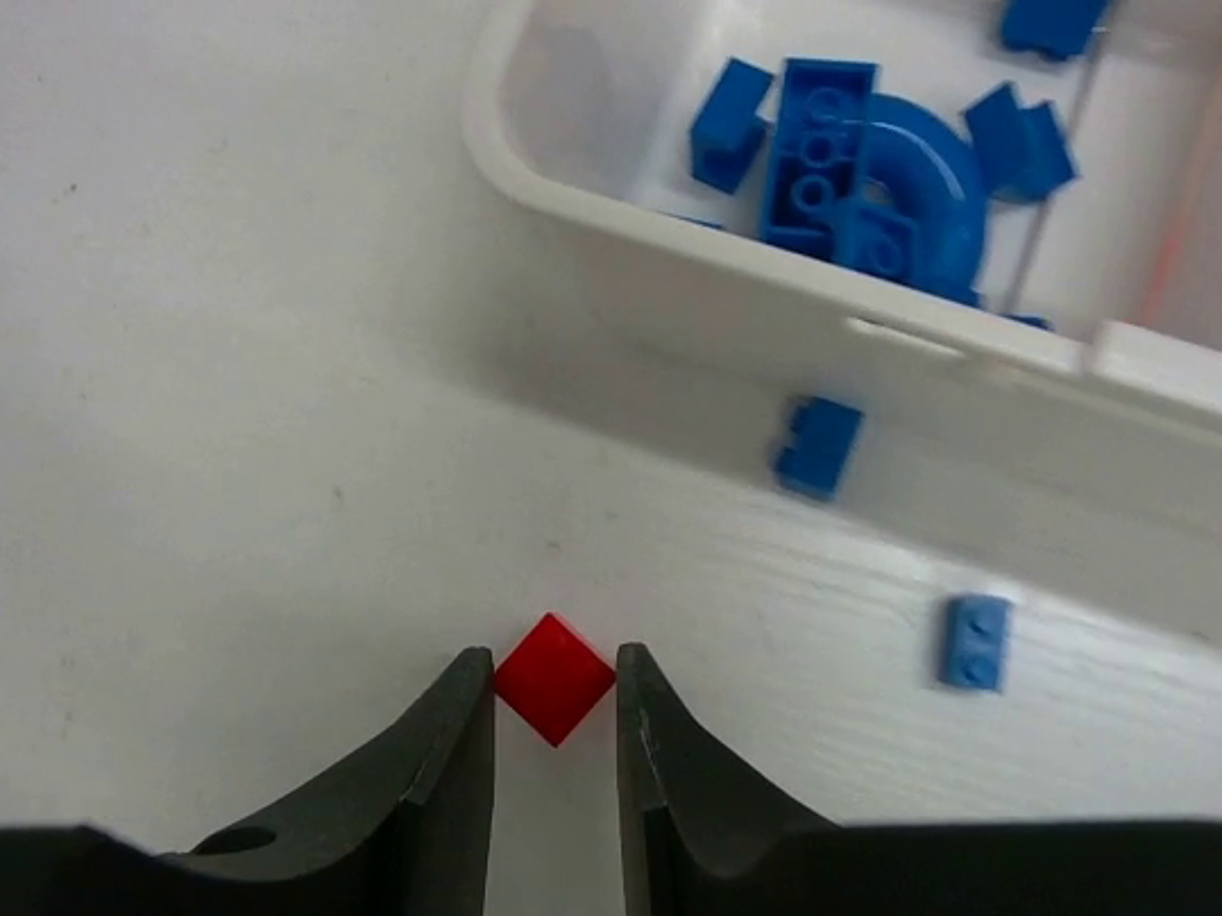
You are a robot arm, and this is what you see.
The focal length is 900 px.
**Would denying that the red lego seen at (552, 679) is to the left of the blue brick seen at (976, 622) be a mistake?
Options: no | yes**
yes

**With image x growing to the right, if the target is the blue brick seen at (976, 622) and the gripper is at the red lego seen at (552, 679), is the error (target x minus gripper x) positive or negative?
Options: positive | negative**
positive

